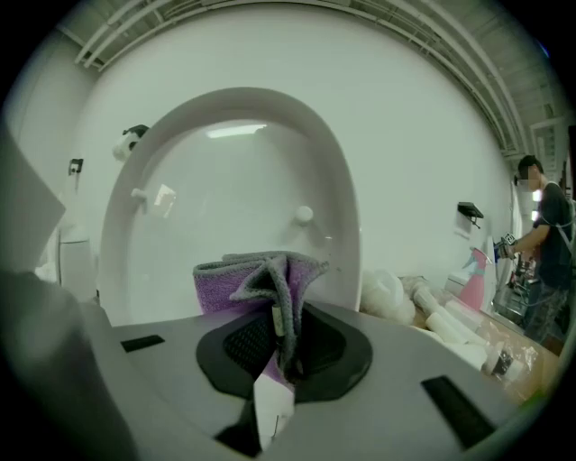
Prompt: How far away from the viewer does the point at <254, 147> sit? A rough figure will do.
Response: 6 in

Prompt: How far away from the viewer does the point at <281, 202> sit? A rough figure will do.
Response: 6 in

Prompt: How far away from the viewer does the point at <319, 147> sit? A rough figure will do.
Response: 5 in

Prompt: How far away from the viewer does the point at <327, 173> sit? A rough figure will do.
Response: 5 in

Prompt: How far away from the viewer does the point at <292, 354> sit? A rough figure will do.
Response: 3 in

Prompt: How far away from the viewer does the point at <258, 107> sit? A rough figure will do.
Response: 6 in

